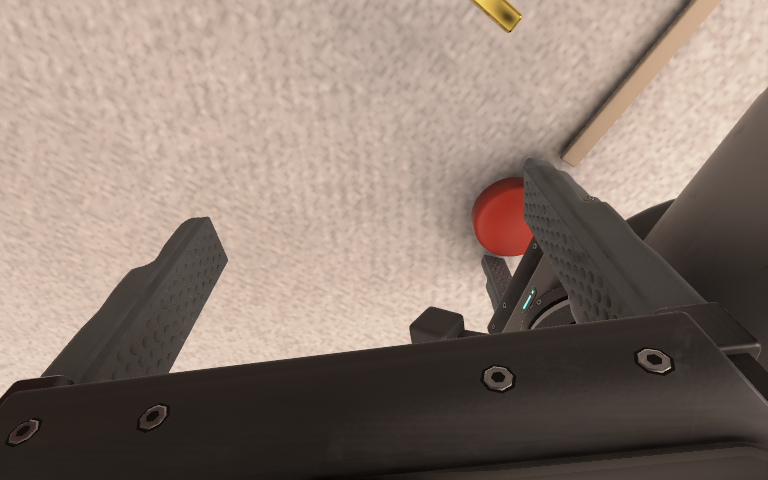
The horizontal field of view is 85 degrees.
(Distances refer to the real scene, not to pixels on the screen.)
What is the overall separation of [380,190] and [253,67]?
0.438 feet

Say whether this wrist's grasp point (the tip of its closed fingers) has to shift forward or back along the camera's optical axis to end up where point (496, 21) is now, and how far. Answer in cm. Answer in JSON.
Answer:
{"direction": "forward", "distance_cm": 4.9}

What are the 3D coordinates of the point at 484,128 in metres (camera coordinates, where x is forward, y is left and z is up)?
(0.329, -0.078, 0.087)

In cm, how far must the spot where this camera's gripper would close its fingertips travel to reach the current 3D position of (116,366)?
8.7

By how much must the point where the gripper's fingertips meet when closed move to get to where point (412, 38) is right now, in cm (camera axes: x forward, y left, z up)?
(14.1, -2.6, 13.2)

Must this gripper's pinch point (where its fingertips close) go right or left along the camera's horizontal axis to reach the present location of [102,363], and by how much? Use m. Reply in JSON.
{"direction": "left", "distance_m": 0.057}

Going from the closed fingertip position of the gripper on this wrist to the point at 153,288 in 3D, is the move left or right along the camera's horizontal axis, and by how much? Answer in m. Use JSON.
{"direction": "left", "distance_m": 0.058}

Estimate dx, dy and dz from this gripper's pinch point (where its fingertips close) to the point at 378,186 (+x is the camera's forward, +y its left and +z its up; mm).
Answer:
(202, -2, 37)

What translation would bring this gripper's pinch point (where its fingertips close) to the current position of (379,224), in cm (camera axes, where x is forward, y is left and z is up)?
(22.2, -0.2, 0.5)

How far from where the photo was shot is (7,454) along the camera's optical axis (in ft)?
0.200

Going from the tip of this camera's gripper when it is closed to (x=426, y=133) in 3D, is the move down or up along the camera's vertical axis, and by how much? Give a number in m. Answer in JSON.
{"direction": "up", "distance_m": 0.075}

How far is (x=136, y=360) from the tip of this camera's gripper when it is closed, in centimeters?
8.3

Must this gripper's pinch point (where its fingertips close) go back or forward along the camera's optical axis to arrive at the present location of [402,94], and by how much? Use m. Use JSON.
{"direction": "forward", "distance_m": 0.162}

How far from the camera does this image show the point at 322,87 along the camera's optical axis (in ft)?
1.018

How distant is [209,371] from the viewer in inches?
2.69

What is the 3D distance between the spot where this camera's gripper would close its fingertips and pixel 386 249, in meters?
0.237

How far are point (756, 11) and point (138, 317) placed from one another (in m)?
0.405

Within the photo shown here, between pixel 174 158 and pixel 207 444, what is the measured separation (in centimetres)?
32.9

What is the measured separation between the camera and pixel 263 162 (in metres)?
0.341

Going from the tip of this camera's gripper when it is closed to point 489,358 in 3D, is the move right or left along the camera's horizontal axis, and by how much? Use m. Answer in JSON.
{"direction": "right", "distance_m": 0.022}
